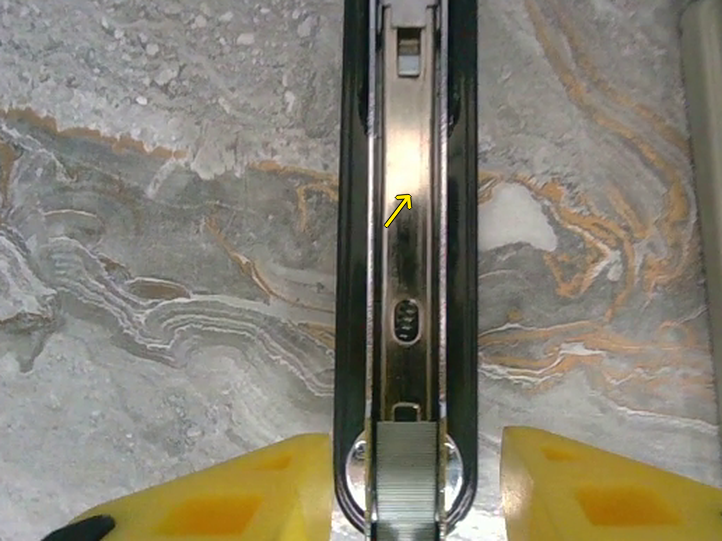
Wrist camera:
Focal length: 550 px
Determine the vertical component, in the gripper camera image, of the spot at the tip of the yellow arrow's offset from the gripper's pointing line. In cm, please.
up by 3.4 cm
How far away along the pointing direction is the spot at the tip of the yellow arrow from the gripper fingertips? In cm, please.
approximately 3.7 cm
